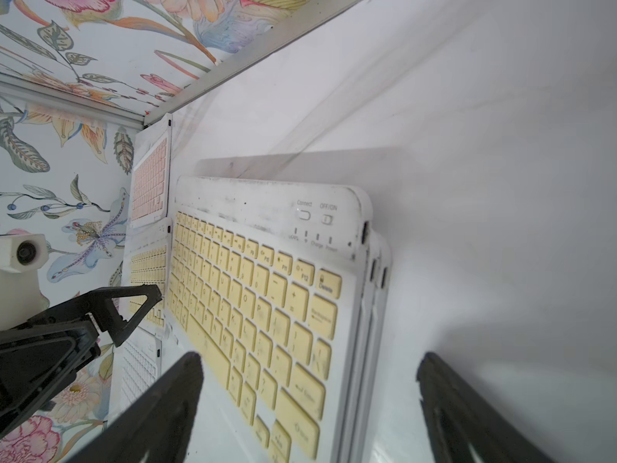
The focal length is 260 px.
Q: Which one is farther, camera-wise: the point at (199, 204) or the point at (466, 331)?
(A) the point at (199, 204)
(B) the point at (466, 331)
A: (A)
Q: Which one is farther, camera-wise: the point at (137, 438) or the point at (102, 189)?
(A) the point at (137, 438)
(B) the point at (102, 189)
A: (B)
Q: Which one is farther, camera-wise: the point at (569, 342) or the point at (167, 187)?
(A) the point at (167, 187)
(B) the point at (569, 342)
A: (A)
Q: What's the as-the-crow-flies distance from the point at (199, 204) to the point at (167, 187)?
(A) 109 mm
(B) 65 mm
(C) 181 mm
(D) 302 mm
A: (C)
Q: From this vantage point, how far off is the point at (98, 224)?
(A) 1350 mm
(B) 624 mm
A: (B)
